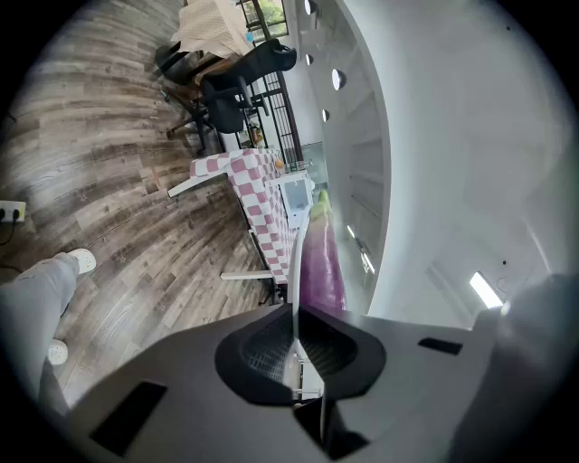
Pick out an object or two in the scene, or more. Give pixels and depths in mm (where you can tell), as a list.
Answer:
- plate [294, 265]
- eggplant [321, 265]: 125 mm

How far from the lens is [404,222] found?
1.867 meters

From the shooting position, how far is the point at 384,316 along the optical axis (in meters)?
3.361

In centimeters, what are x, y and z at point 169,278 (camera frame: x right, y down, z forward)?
(-86.2, 31.2, 75.7)

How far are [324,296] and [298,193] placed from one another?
1.199 metres

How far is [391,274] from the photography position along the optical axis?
8.077ft

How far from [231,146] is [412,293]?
16.267ft

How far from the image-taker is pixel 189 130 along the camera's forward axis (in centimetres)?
98.8

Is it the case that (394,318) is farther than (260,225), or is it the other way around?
(394,318)

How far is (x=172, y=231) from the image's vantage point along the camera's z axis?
0.842 metres

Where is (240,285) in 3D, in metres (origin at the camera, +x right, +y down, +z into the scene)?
(-0.640, 0.645, 1.606)

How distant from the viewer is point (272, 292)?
218.0 centimetres

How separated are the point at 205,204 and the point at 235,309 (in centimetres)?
121.4

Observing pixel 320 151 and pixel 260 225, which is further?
pixel 320 151

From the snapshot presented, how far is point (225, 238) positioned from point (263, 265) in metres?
1.057

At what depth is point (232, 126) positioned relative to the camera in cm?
100.1

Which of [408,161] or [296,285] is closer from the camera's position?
[296,285]

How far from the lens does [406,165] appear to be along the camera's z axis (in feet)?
4.705
